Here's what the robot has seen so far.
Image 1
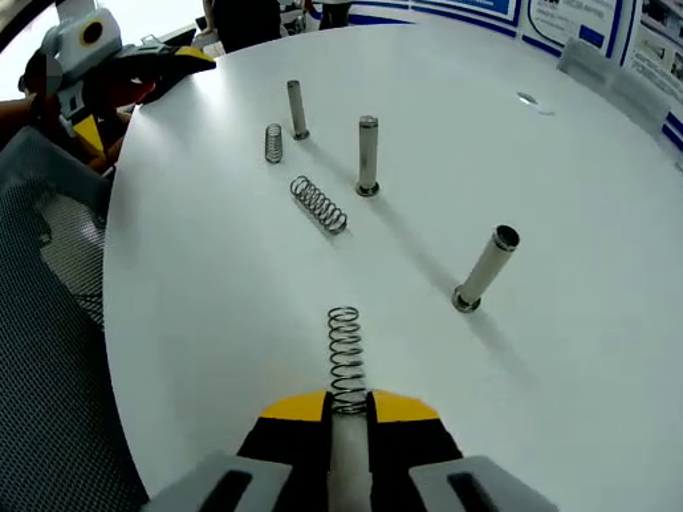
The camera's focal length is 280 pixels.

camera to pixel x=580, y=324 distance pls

around 12.7cm

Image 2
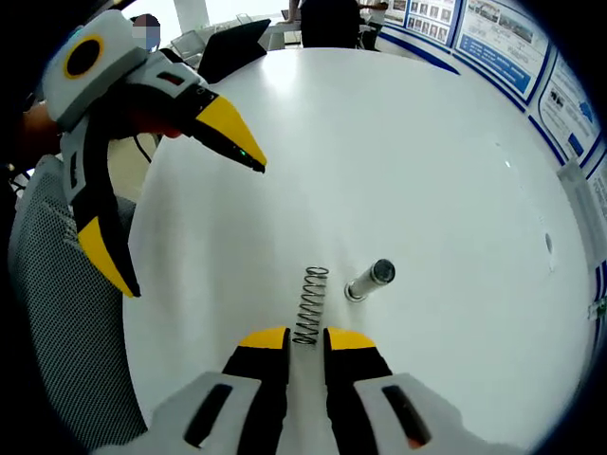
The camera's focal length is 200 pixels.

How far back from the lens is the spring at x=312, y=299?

around 12.9cm

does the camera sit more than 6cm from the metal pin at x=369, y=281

yes

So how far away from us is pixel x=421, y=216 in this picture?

around 15.4cm

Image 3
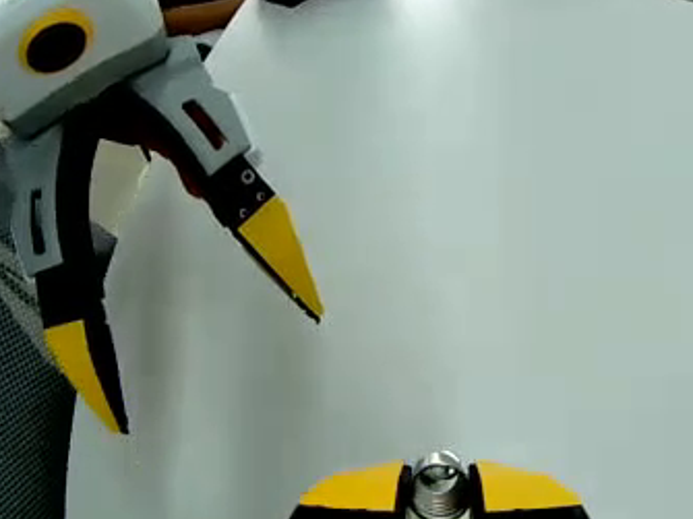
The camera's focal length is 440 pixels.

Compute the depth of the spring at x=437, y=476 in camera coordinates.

around 10.6cm

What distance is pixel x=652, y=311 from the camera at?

around 22.3cm

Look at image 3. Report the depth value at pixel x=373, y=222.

around 27.2cm

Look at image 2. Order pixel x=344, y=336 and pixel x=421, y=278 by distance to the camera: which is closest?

pixel x=344, y=336

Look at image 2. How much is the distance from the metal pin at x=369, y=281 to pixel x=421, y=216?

around 10.8cm

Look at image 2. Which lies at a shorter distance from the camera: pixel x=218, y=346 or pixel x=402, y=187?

pixel x=218, y=346

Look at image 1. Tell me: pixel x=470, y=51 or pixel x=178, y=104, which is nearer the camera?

pixel x=178, y=104

